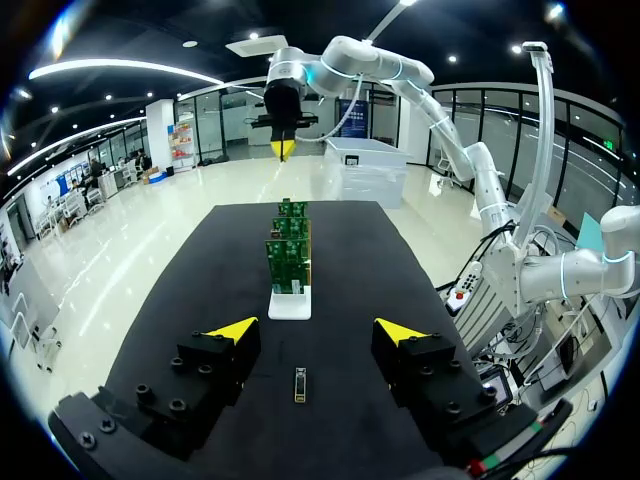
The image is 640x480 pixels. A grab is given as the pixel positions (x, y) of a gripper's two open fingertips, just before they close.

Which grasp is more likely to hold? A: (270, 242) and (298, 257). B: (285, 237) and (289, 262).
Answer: B

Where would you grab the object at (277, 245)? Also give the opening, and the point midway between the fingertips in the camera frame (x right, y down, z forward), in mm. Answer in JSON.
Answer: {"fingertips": [[261, 252], [313, 248]], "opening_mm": 85, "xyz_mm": [-55, 11, 335]}

